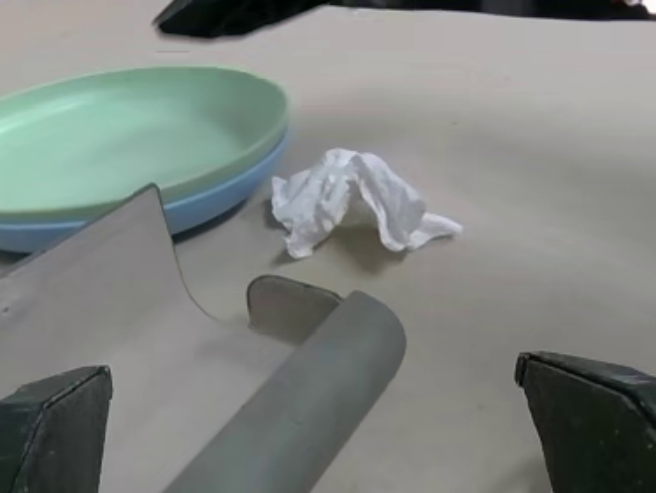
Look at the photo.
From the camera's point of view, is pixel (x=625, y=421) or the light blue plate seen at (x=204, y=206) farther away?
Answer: light blue plate seen at (x=204, y=206)
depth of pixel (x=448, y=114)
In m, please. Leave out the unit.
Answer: 0.419
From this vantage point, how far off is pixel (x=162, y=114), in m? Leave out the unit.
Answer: 0.414
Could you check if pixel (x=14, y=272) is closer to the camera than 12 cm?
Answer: no
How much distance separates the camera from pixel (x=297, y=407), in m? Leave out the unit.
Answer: 0.177
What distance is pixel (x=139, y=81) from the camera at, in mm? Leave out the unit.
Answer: 443
